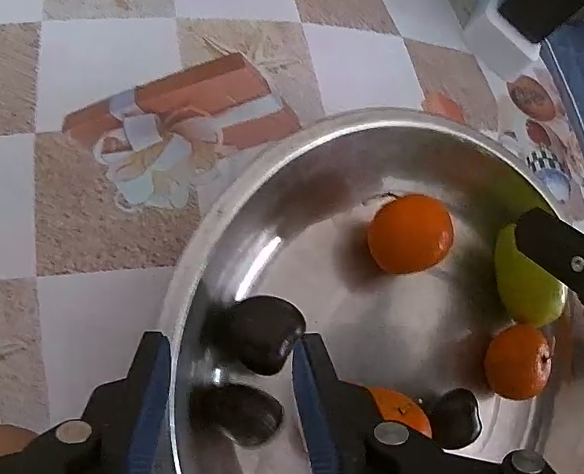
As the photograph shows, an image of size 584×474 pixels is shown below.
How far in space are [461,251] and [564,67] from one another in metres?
0.236

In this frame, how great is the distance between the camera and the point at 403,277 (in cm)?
21.0

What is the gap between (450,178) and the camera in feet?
0.718

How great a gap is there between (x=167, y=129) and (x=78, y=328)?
0.091m

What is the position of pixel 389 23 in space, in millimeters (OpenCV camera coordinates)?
(63, -128, 257)

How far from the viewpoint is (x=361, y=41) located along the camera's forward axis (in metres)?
0.242

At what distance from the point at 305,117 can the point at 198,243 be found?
9.6cm

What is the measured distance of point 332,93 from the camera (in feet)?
0.735

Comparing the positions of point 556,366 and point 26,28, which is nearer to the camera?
point 26,28

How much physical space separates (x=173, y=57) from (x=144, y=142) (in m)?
0.047

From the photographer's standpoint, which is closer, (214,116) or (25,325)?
(25,325)

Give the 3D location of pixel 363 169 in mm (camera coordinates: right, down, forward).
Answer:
(31, -29, 199)

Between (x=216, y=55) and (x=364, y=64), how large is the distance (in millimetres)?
82

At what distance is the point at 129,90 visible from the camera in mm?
187

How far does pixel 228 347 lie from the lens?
0.165m

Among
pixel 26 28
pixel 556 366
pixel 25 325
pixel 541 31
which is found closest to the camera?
pixel 25 325

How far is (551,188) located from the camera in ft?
0.889

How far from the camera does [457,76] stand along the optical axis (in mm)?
266

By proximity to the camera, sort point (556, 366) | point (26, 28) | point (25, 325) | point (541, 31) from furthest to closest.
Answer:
1. point (541, 31)
2. point (556, 366)
3. point (26, 28)
4. point (25, 325)

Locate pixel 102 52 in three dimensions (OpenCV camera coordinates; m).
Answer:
(-0.085, -0.085, 0.187)

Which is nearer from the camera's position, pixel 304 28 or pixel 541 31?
pixel 304 28

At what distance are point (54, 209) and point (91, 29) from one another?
91mm

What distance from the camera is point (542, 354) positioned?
0.634 feet
